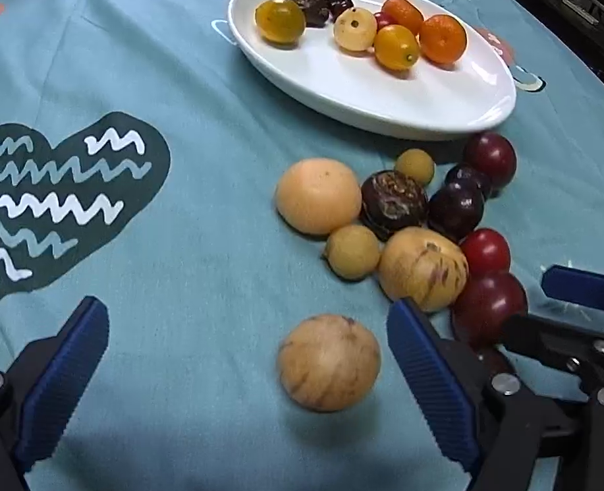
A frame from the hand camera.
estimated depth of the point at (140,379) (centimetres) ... 16
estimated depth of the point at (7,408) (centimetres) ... 6
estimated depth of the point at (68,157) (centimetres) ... 21
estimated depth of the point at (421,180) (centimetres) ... 24
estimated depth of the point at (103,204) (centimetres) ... 20
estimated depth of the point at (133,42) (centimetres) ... 29
